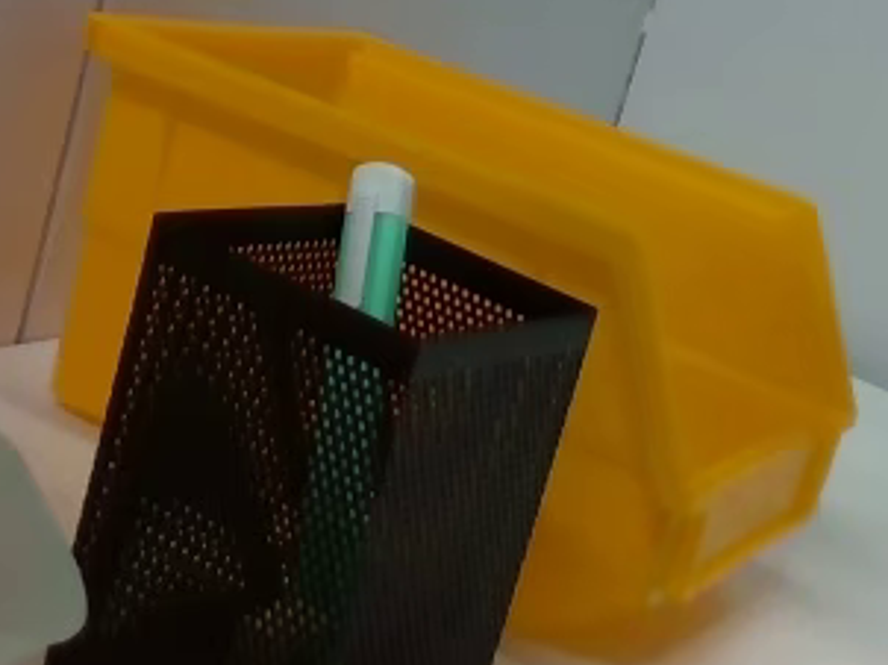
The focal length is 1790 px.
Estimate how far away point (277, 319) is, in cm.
35.9
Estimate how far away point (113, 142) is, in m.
0.52
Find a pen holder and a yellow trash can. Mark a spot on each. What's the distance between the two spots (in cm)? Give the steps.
Pen holder: at (319, 481), depth: about 35.7 cm
Yellow trash can: at (710, 413), depth: about 57.2 cm
Offset in the image plane: about 9.0 cm
Depth offset = 57.2 - 35.7 = 21.5 cm
Straight-line distance = sqrt(offset in the image plane^2 + depth offset^2) = sqrt(9.0^2 + 21.5^2) = 23.3 cm
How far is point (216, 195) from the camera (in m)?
0.51
